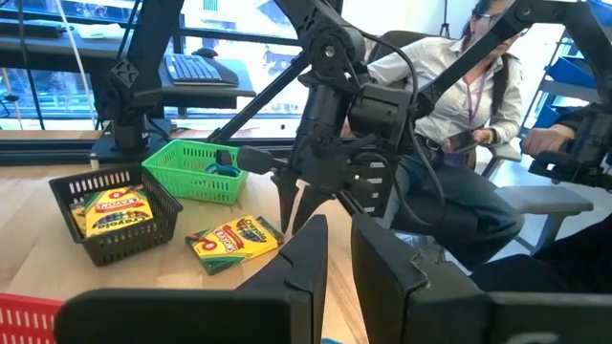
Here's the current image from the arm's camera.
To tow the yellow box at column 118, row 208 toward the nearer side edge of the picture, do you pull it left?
yes
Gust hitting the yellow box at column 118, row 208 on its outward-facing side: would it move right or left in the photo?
right
